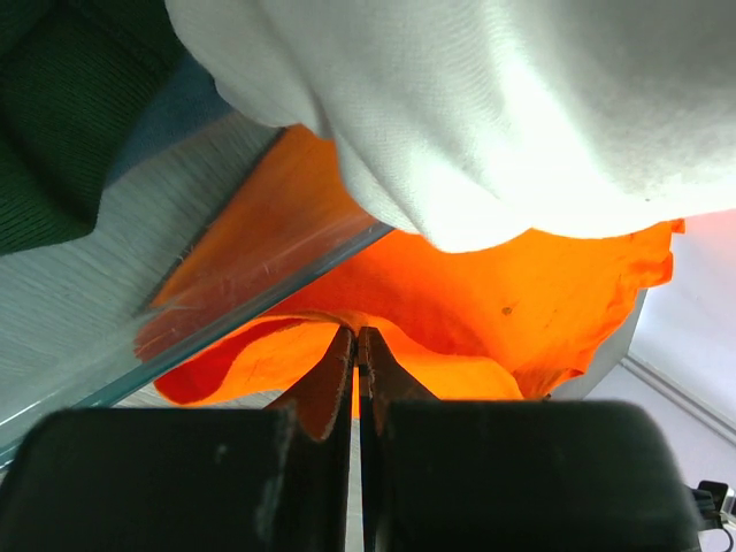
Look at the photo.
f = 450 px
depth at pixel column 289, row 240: 0.185 m
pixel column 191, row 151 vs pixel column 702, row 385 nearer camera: Pixel column 191, row 151
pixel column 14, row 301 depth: 0.145 m
